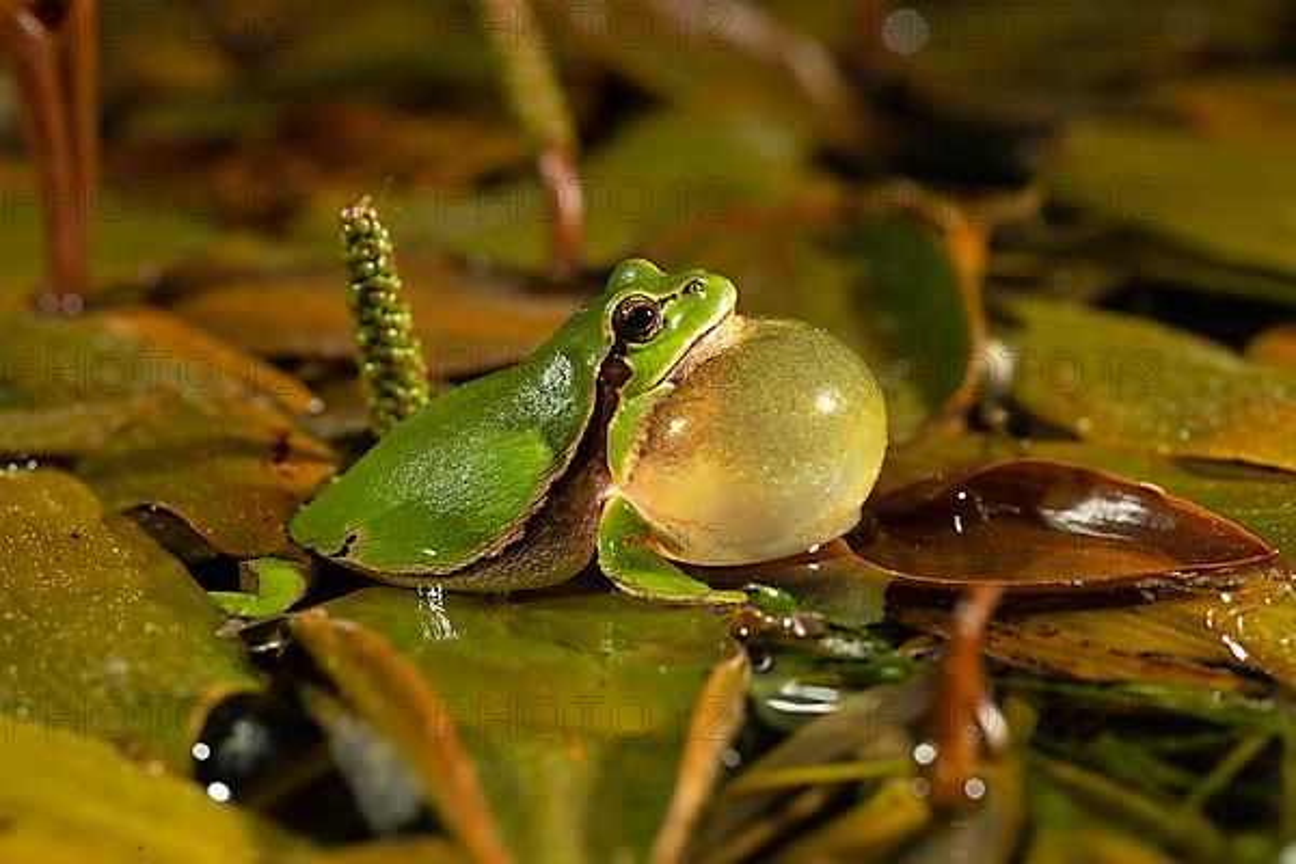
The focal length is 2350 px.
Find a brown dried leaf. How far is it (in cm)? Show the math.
Location: (1046, 532)
Edges: (865, 528), (1275, 554)
Size in pixels = sqrt((1275 - 865)**2 + (554 - 528)**2) = 411 px
True size ~ 3.3 cm
Depth = focal length * true size / size in pixels = 2350 * 3.3 / 411 = 18.9 cm
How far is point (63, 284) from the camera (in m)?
0.25
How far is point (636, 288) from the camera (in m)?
0.18
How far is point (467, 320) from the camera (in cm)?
24.2
